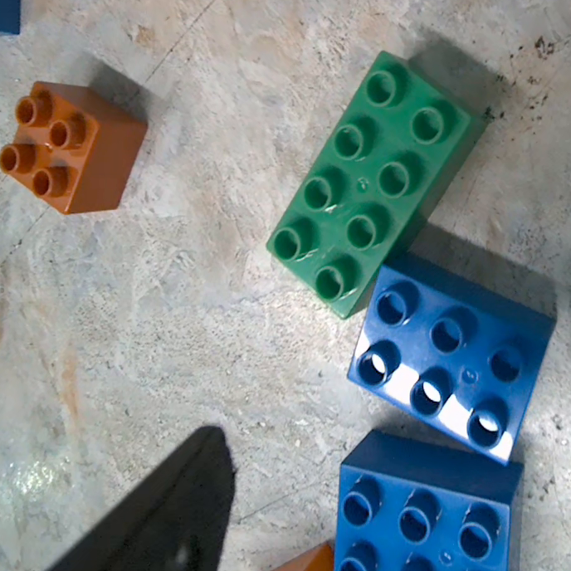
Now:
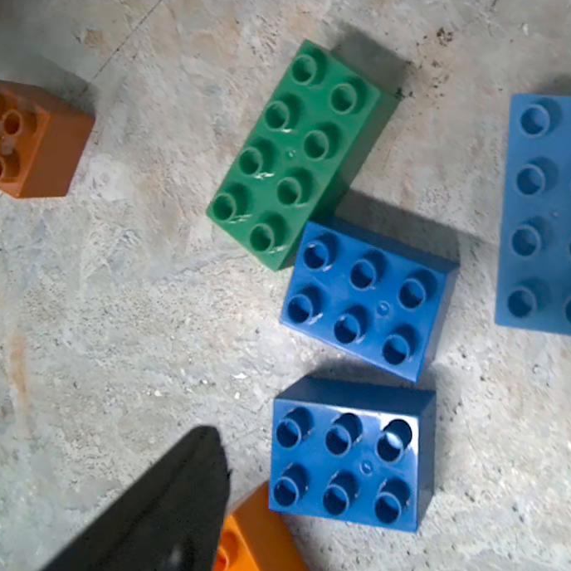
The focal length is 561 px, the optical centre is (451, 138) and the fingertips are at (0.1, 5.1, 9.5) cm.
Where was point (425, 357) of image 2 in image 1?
[516, 432]
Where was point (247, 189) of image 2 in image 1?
[314, 223]
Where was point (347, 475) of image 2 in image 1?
[423, 563]
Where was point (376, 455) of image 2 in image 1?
[458, 545]
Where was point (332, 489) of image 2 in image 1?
out of view
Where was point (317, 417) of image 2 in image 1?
[389, 492]
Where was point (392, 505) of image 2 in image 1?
out of view
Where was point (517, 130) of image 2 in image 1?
out of view
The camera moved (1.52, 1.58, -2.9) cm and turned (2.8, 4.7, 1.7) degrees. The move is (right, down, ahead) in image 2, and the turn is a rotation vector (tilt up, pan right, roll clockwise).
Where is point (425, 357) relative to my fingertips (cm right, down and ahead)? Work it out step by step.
Same point in image 1: (516, 432)
Lens distortion: small
With the camera's turn undone = (516, 432) rotated by (-2.8, -4.7, -1.7) degrees = (480, 464)
Disparity in y = 464 − 357 = 107 px
Pixels from centre = 464 − 138 = 326 px
Depth = (focal length × move down − pixels from centre × move ahead) ÷ disparity = (561 × 1.58 − 326 × (-2.9)) ÷ 107 = (886.38 − (-945.4)) ÷ 107 = 1831.78 ÷ 107 = 17.1 cm
Right of the camera ≈ -0.8 cm
Down from the camera ≈ 6.2 cm
From the fingertips = (right, down, depth) − fingertips = (-0.8, 6.2, 17.1) − (0.1, 5.1, 9.5) = (-0.9, 1.1, 7.6) cm
Between the fingers? no
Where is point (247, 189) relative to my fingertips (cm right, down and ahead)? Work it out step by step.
Same point in image 1: (314, 223)
Lens distortion: small
With the camera's turn undone = (314, 223) rotated by (-2.8, -4.7, -1.7) degrees = (266, 259)
Disparity in y = 259 − 189 = 70 px
Pixels from centre = 259 − 138 = 121 px
Depth = (focal length × move down − pixels from centre × move ahead) ÷ disparity = (561 × 1.58 − 121 × (-2.9)) ÷ 70 = (886.38 − (-350.9)) ÷ 70 = 1237.28 ÷ 70 = 17.7 cm
Right of the camera = (x − centre x) × depth ÷ focal length = (247 − 451) × 17.7 ÷ 561 = -6.4 cm
Down from the camera = (y − centre y) × depth ÷ focal length = (189 − 138) × 17.7 ÷ 561 = 1.6 cm
From the fingertips = (right, down, depth) − fingertips = (-6.4, 1.6, 17.7) − (0.1, 5.1, 9.5) = (-6.5, -3.5, 8.2) cm
Between the fingers? no
